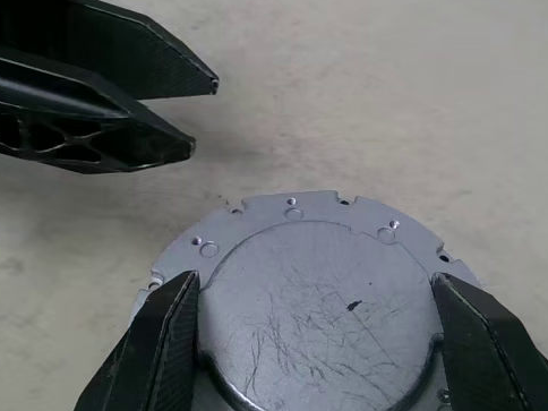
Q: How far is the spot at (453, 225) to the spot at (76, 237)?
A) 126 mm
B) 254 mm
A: A)
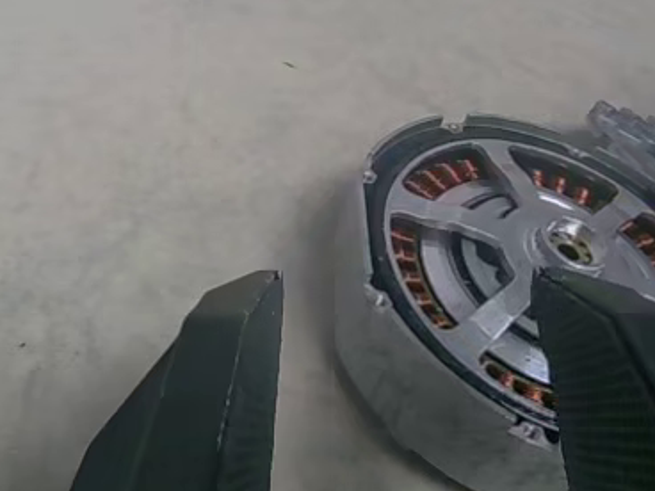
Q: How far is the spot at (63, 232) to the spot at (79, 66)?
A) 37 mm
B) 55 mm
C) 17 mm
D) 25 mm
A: B)
